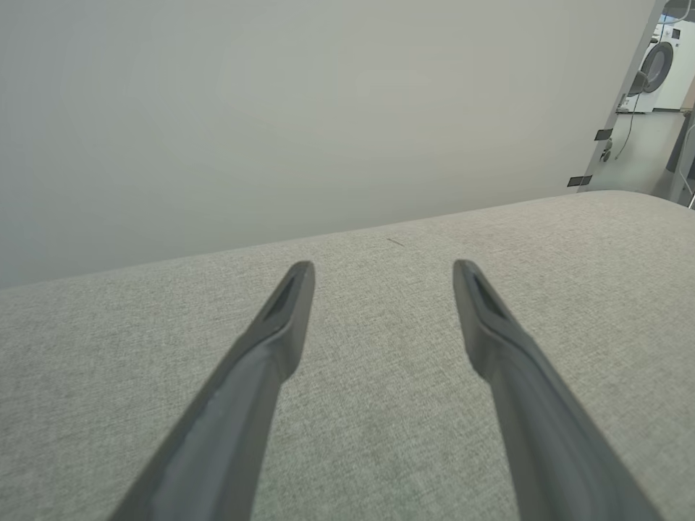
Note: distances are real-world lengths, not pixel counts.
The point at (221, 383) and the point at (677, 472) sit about 18 centimeters from each other.
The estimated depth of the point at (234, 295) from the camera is 22 centimeters.
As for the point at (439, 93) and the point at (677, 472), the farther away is the point at (439, 93).
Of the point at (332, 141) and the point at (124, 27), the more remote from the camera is the point at (332, 141).
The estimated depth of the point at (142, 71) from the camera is 35 centimeters.
